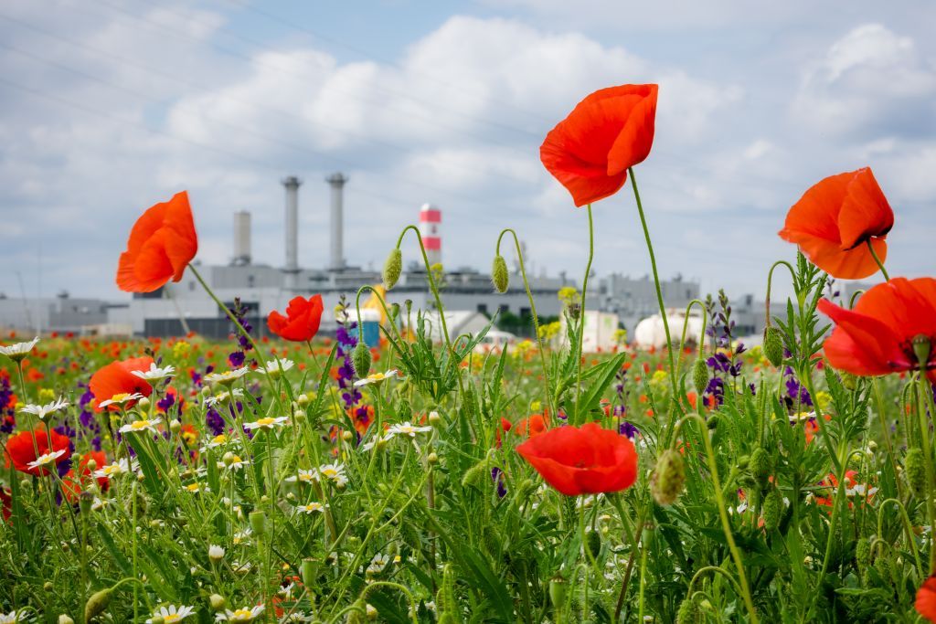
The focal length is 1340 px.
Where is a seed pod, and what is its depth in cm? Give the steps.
Location: (667, 477)
Endpoints: (663, 504), (673, 450)
Span in pixels = √((673 - 663)² + (504 - 450)²) = 55 px
Physical span ≈ 2.2 cm
Distance from the camera = focal length × physical span / span in pixels = 1340 × 2.2 / 55 = 53.6 cm
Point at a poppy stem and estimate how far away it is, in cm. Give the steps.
Location: (657, 294)
Endpoints: (631, 166), (670, 428)
Span in pixels = √((670 - 631)² + (428 - 166)²) = 265 px
Physical span ≈ 12.5 cm
Distance from the camera = focal length × physical span / span in pixels = 1340 × 12.5 / 265 = 63.2 cm
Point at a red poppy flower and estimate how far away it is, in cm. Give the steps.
Location: (601, 142)
Endpoints: (562, 185), (654, 84)
Span in pixels = √((654 - 562)² + (185 - 84)²) = 137 px
Physical span ≈ 6.6 cm
Distance from the camera = focal length × physical span / span in pixels = 1340 × 6.6 / 137 = 64.6 cm
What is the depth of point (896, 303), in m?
0.56
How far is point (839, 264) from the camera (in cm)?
67.2
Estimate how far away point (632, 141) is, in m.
0.64
